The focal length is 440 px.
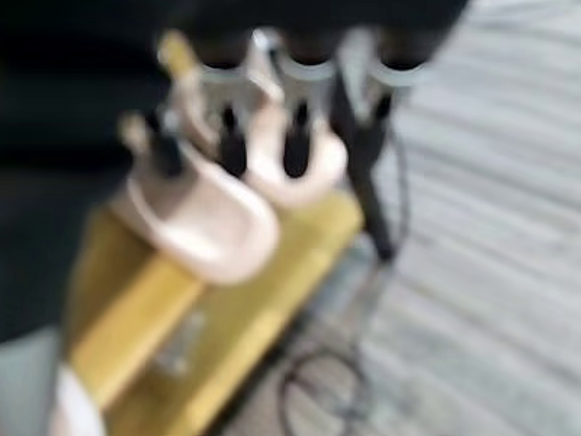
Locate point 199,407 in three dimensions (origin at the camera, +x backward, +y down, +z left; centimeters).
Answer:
(-49.7, 21.7, 10.4)

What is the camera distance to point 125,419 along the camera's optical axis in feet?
1.69

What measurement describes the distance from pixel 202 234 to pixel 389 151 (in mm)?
408

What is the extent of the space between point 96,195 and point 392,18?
0.199ft

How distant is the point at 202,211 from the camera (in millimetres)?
390

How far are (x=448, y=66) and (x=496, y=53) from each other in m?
0.07

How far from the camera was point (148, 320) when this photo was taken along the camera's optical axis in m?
0.39

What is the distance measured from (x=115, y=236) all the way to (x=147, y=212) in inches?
3.29

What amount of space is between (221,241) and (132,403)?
0.939ft

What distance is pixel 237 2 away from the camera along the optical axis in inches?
2.78

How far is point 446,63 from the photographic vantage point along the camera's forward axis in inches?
29.15

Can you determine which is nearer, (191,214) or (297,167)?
(297,167)

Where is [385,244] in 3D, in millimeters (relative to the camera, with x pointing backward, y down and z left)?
(-578, 35, -123)

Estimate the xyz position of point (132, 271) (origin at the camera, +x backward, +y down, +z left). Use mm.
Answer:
(-423, 51, 153)

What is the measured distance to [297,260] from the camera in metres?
0.54

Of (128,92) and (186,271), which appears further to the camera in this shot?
(186,271)

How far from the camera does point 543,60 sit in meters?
0.67

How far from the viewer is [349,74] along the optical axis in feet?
2.60

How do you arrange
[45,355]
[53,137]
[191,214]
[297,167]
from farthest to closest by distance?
[191,214], [297,167], [45,355], [53,137]

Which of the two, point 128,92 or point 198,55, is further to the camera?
point 198,55

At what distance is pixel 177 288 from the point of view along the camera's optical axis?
0.39m

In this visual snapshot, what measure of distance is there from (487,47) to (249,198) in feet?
1.82

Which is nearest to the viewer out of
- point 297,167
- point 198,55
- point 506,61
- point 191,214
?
point 198,55
